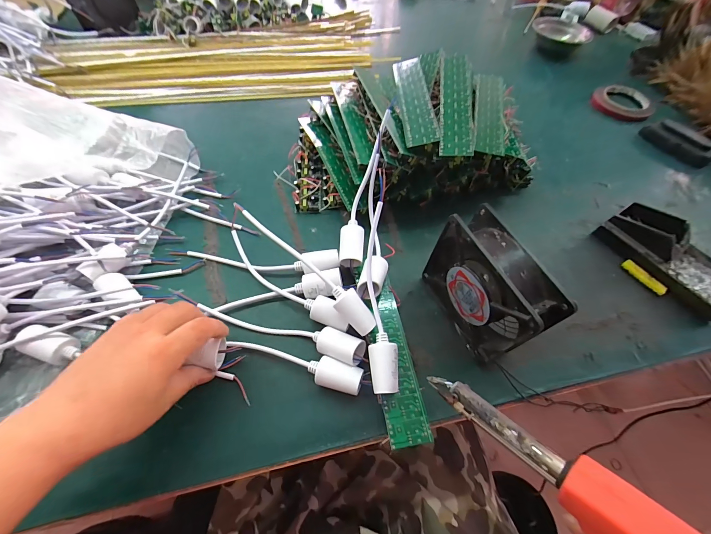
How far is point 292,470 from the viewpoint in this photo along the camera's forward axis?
1.501 feet

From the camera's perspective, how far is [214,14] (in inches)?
24.74

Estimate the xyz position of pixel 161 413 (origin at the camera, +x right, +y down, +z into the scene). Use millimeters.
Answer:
(-155, 117, 244)

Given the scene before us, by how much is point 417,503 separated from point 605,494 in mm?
268

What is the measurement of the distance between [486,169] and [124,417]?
1.501ft

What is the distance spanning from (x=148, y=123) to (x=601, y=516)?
56.9 centimetres

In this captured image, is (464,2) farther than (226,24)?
Yes

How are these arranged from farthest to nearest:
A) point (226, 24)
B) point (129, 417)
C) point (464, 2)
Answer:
point (464, 2)
point (226, 24)
point (129, 417)

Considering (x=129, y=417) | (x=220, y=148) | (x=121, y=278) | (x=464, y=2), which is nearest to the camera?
(x=129, y=417)

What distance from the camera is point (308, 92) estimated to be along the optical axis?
56.8cm

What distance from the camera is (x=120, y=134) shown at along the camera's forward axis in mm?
404

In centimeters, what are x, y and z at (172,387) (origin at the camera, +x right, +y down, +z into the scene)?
(-15.2, 10.0, 25.3)

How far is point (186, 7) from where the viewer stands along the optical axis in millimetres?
611

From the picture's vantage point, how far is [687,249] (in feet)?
1.288

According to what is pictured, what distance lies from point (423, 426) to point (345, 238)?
0.683 feet

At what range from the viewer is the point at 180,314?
0.265 meters

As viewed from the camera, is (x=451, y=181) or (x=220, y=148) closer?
(x=451, y=181)

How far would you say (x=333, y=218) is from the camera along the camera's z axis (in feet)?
1.378

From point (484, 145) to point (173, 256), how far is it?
403 mm

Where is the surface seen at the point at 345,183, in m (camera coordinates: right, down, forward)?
(-0.013, -0.112, 0.410)

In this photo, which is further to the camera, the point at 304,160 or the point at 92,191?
the point at 304,160

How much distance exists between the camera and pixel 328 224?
1.361 feet

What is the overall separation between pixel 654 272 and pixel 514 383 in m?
0.251
